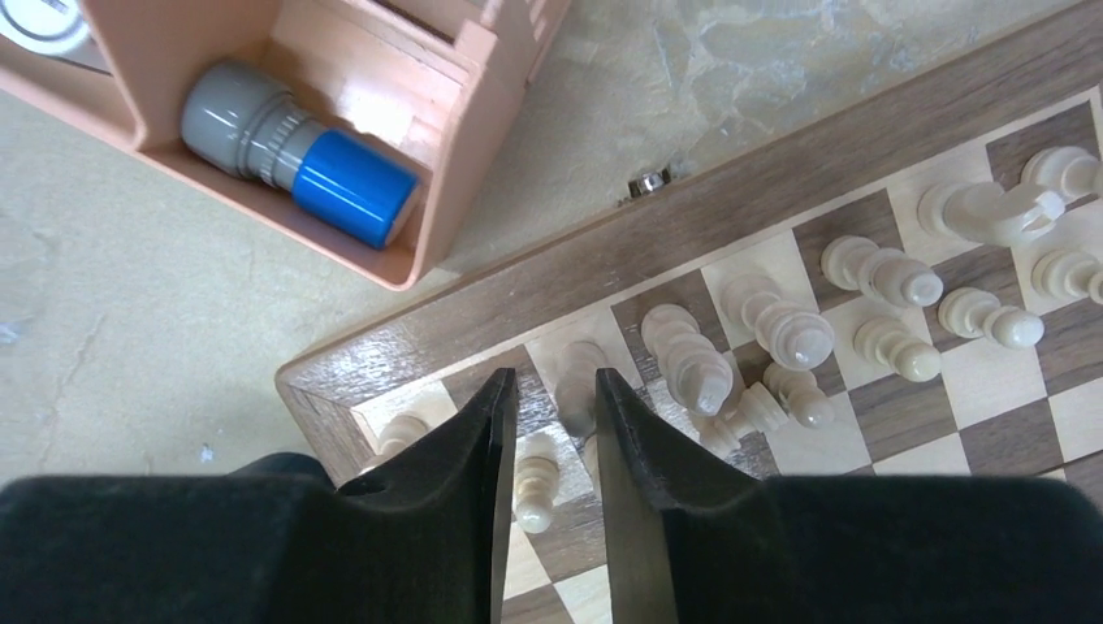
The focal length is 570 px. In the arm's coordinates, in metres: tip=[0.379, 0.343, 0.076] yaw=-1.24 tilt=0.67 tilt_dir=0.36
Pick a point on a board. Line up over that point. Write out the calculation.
Board: pixel (729, 208)
Spot straight below the gripper: (559, 343)
Offset right in the image ≈ 0.052 m
Offset up in the image ≈ 0.043 m
Image right, in the arm's axes = (cos(yaw), sin(yaw)) = (cos(-1.24), sin(-1.24)) = (0.325, -0.946)
Image up, in the arm's axes = (-sin(yaw), cos(yaw)) = (0.946, 0.325)
Move = offset right × image right + offset up × image up = 0.052 × (0.325, -0.946) + 0.043 × (0.946, 0.325) = (0.058, -0.035) m
Goal = tip + move = (0.379, 0.343) + (0.058, -0.035) = (0.437, 0.308) m
Distance to move = √(0.058² + (-0.035)²) = 0.068 m
Lined up to begin with (within 0.02 m)? 0.068 ≥ 0.02, so no
